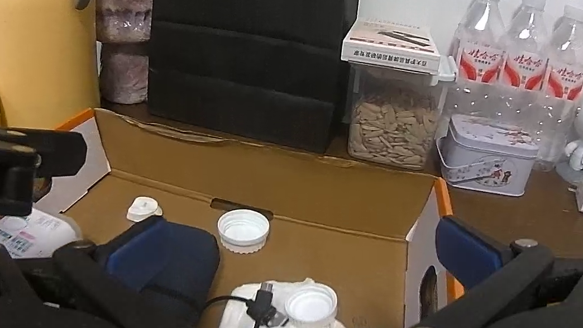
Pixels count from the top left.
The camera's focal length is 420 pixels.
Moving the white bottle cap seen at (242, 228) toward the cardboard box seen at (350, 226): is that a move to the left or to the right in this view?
right
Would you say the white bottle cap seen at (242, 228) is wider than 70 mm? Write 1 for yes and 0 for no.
0
